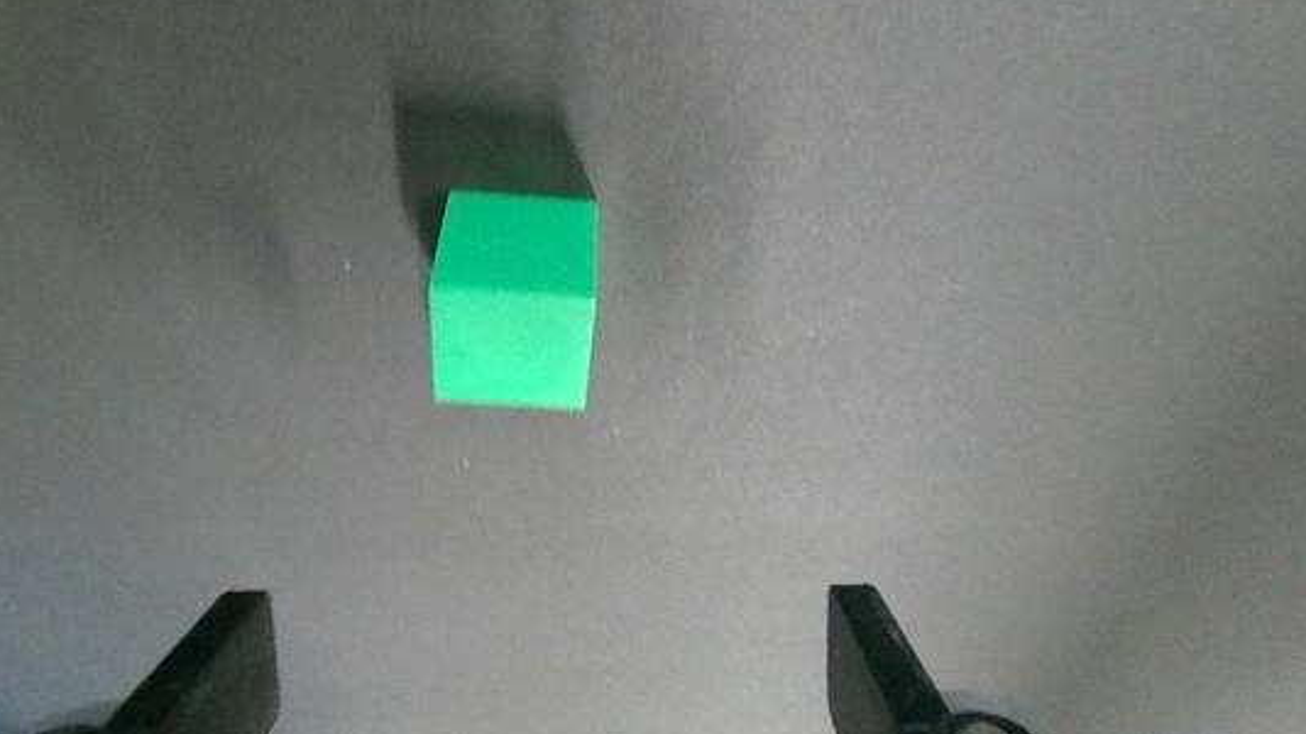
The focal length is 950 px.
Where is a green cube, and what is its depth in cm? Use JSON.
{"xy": [512, 294], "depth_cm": 19.6}
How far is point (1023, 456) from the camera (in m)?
0.284
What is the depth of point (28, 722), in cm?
40.1
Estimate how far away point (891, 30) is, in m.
0.192
